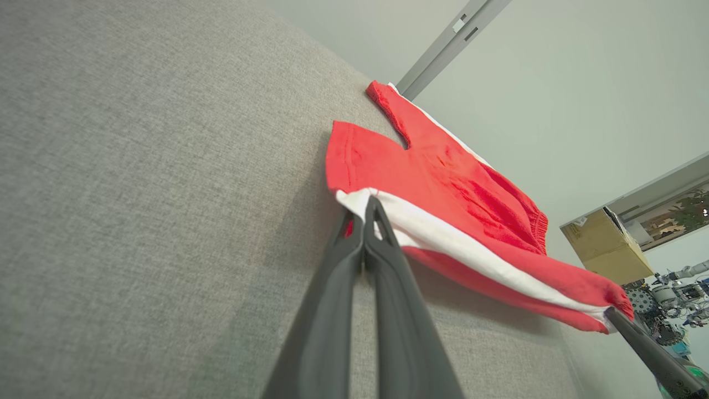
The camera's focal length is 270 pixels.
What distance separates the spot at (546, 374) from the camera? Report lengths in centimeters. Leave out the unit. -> 22.6
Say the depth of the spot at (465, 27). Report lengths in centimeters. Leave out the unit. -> 56.6
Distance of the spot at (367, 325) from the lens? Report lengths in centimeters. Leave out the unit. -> 14.5
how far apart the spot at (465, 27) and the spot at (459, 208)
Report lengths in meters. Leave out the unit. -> 0.509
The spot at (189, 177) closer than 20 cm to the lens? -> yes
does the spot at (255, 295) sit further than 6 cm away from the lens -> yes
